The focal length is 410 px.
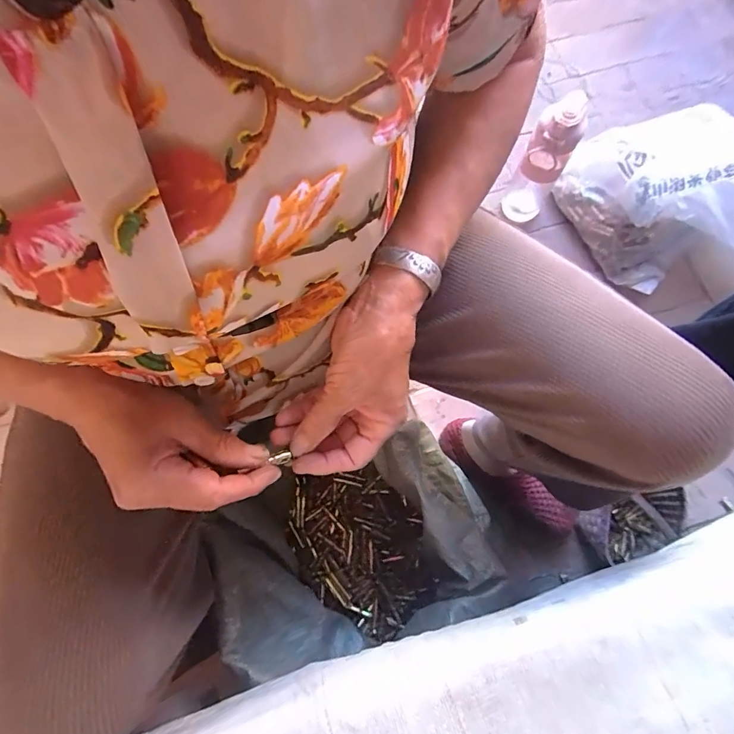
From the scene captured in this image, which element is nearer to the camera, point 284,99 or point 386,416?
point 284,99

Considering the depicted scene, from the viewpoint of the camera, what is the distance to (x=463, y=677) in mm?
266

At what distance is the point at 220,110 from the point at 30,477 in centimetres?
31.8

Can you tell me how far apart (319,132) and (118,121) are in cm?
7.2

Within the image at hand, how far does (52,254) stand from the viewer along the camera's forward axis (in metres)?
0.159

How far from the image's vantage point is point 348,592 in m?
0.537

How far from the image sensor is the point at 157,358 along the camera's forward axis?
9.93 inches

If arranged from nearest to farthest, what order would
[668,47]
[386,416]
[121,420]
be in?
[121,420] < [386,416] < [668,47]

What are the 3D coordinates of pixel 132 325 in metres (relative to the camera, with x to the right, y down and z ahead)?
(-0.106, -0.019, 0.186)

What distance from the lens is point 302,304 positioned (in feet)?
0.847

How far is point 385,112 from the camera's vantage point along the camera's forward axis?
170 millimetres

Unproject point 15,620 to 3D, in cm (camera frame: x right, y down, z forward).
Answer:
(-23.6, 17.0, 27.7)

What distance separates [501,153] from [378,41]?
15.3 centimetres

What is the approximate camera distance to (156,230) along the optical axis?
16.0 centimetres

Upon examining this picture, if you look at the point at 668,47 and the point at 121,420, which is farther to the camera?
the point at 668,47

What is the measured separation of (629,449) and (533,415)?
0.067 m

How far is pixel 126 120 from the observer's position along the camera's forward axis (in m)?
0.139

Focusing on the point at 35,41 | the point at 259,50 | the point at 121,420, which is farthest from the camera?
the point at 121,420

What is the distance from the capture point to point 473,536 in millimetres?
427

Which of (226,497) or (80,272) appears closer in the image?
(80,272)

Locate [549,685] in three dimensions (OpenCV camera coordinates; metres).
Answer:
(0.117, 0.204, 0.264)

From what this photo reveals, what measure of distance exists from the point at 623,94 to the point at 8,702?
1.332 metres

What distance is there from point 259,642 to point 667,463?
41.3cm
